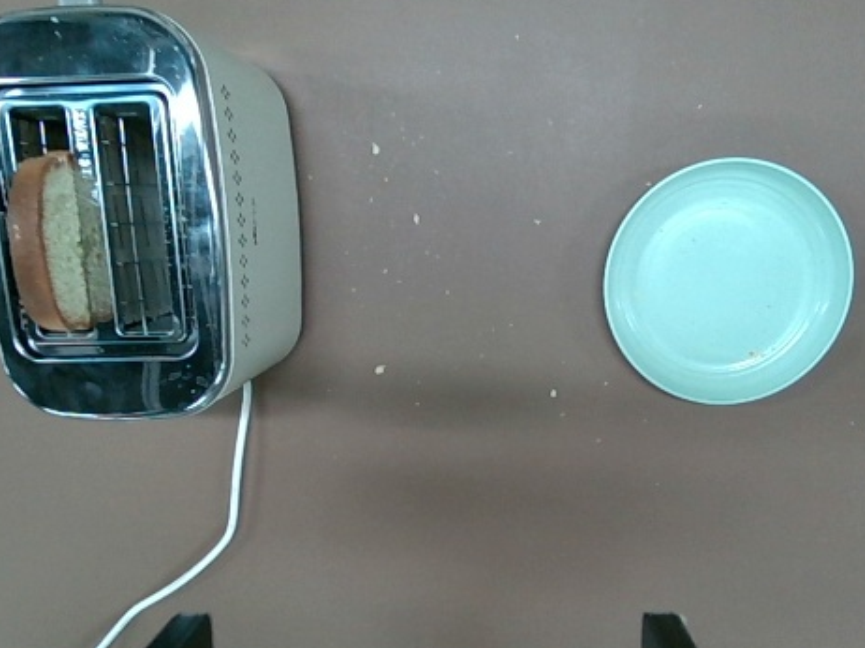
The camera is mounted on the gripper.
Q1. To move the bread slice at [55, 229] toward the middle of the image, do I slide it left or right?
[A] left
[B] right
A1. B

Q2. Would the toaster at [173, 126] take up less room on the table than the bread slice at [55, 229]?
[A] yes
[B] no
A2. B

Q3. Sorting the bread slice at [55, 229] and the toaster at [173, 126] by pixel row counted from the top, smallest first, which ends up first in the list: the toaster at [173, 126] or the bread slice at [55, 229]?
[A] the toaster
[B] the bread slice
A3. A

